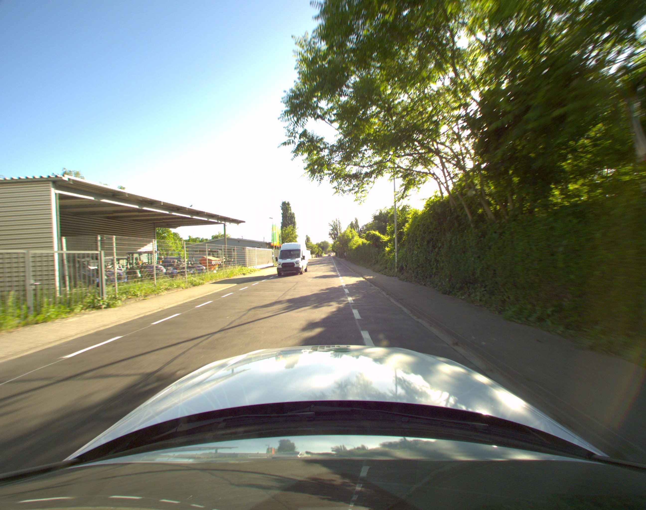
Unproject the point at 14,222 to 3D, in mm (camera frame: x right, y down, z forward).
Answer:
(-11922, -1157, 9201)

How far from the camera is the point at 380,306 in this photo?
714 cm

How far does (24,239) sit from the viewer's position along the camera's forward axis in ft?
30.1

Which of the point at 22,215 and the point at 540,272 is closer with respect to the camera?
the point at 540,272

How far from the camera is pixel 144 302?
977cm

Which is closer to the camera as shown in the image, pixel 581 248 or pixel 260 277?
pixel 581 248

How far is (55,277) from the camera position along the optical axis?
9.18m

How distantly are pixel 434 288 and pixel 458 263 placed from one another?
5.42 feet

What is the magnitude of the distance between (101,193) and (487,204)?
16201 millimetres

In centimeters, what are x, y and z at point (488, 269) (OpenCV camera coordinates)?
(409, 41, 615)

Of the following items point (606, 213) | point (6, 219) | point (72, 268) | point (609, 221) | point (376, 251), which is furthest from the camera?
point (376, 251)

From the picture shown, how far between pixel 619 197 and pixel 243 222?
28.4 meters

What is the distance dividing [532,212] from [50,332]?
11849 millimetres

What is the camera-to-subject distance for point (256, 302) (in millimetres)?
8279

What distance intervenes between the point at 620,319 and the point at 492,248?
2.72 m

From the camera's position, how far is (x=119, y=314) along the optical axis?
7831 mm

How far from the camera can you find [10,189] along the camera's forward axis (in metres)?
9.23

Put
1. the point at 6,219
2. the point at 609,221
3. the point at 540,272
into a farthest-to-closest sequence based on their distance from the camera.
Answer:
the point at 6,219 → the point at 540,272 → the point at 609,221

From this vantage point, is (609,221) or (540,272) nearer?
(609,221)

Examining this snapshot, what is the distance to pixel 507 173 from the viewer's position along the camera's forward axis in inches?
191

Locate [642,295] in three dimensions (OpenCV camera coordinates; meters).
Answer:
(3.91, 0.52, 3.00)

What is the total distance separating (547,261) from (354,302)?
4871mm

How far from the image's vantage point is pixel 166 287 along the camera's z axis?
11.7 meters
